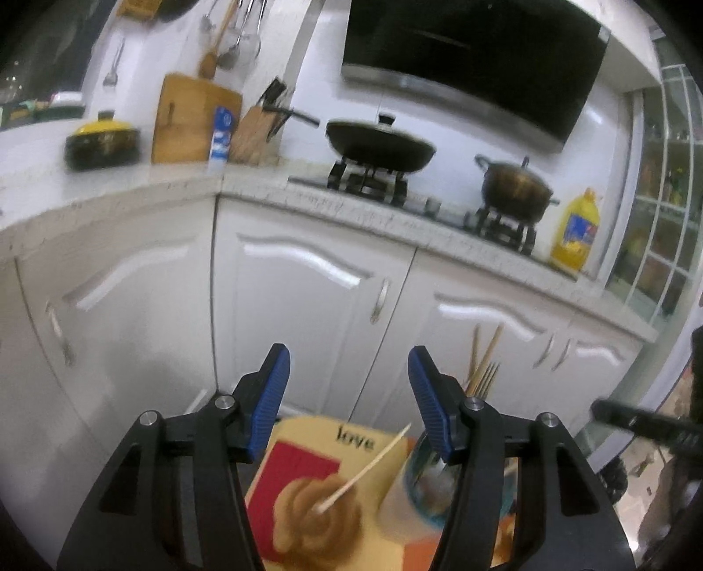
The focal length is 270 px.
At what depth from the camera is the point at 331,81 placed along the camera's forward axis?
863mm

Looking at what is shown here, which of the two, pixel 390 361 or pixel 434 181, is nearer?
pixel 390 361

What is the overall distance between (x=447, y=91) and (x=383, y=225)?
68.7cm

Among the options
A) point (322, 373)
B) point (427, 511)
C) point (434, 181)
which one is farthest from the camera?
point (434, 181)

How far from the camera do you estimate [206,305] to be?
2.118ft

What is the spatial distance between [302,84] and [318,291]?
2.986 ft

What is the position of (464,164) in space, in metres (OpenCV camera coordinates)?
(0.456, -0.477, 0.911)

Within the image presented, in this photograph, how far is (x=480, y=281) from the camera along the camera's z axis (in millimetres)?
511

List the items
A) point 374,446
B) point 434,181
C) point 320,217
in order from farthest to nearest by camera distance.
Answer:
point 434,181 → point 320,217 → point 374,446

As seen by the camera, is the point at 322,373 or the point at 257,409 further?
the point at 322,373

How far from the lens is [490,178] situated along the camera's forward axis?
0.67 meters

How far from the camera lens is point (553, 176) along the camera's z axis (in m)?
0.82

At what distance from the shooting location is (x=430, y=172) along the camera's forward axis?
3.120 feet

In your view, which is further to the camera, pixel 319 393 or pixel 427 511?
pixel 319 393

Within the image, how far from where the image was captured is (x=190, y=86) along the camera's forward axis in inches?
20.98

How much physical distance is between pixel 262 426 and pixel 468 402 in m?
0.07

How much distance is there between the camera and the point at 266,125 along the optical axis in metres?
0.77

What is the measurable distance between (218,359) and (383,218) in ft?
2.14

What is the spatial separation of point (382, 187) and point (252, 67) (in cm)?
74.1

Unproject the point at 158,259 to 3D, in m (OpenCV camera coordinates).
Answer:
(-0.357, -0.051, 0.420)

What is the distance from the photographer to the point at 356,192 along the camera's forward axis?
0.62m

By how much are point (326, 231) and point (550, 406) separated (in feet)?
2.73

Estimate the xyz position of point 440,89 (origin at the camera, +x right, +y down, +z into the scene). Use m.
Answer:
(0.331, -0.698, 0.729)
